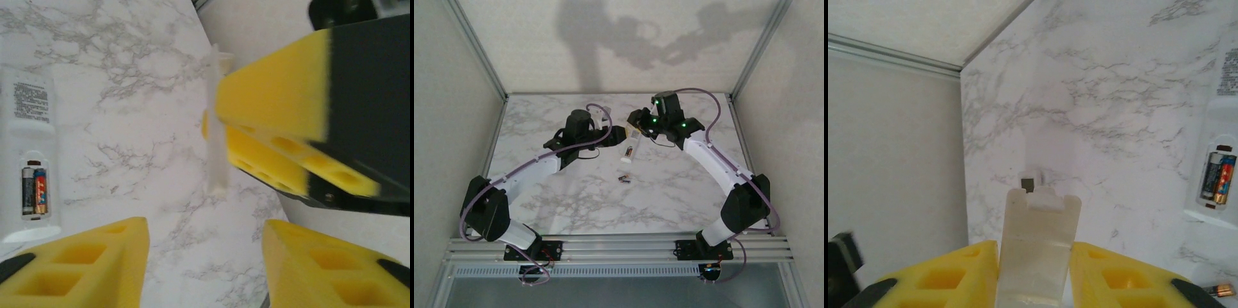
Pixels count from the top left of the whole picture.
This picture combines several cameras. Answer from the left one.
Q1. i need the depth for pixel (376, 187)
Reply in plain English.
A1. Estimated at 7.3 centimeters.

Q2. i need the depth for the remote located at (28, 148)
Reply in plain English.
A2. Estimated at 25.2 centimeters.

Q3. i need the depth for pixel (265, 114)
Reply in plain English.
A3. Estimated at 7.6 centimeters.

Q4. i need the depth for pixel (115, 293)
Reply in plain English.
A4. Estimated at 6.5 centimeters.

